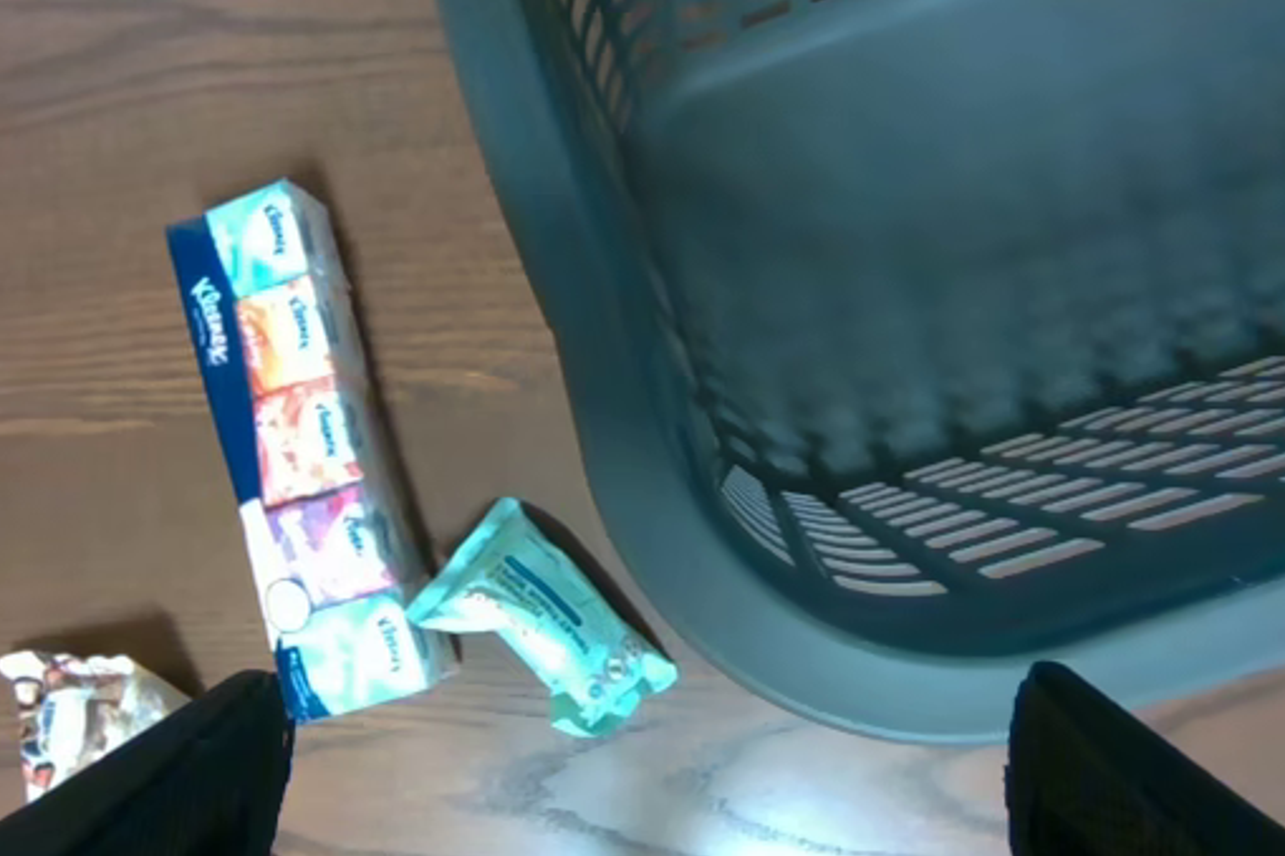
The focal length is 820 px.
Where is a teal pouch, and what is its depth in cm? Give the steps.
Position in the image: (511, 589)
Endpoints: (457, 554), (619, 724)
Size in the image = sqrt((619 - 457)^2 + (724 - 554)^2) = 235 px
True size: about 11.7 cm
Distance = focal length * true size / size in the image = 820 * 11.7 / 235 = 40.8 cm
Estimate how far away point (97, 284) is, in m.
0.494
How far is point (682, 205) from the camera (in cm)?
41.1
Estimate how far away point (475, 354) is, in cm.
46.1
